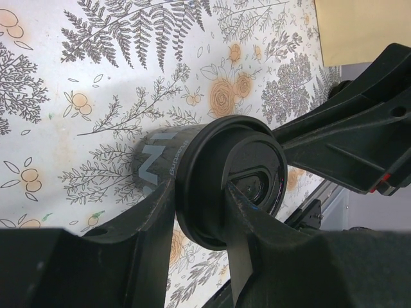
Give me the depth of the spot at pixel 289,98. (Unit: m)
Somewhere near 0.388 meters.

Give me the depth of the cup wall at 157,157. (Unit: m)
Somewhere near 0.187 meters.

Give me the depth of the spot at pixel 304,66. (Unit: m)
Somewhere near 0.407 meters.

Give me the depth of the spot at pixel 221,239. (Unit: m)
Somewhere near 0.089 meters.

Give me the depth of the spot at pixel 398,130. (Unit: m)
Somewhere near 0.174 meters.

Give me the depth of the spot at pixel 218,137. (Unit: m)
Somewhere near 0.147 meters.

